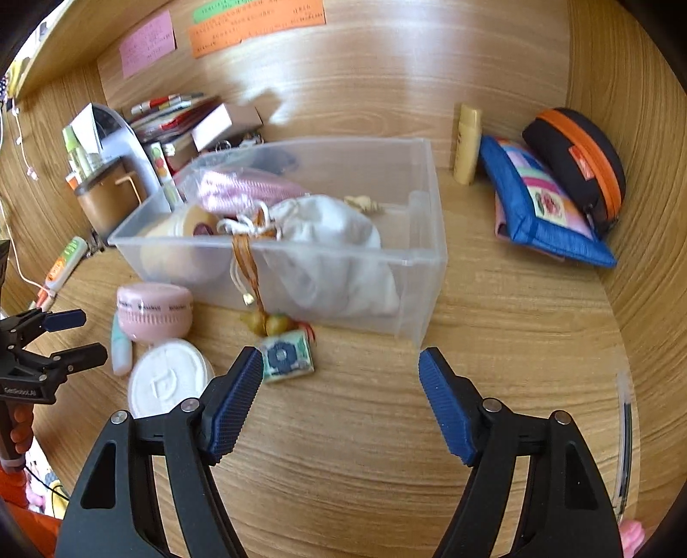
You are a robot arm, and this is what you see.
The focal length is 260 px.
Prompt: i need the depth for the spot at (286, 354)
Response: By my estimate, the spot at (286, 354) is 0.153 m from the camera.

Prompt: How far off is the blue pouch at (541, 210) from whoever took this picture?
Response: Relative to the camera, the blue pouch at (541, 210) sits at a depth of 0.158 m.

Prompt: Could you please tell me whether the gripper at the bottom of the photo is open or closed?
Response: The gripper is open, with its two jaws spread apart.

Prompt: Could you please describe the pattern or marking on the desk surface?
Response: The desk surface has a light brown wood-grain pattern.

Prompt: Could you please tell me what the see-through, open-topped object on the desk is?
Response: It is a clear plastic storage box with several items inside.

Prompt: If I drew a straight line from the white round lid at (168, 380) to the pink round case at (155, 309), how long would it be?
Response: Between the white round lid at (168, 380) and the pink round case at (155, 309), the distance is 0.045 m.

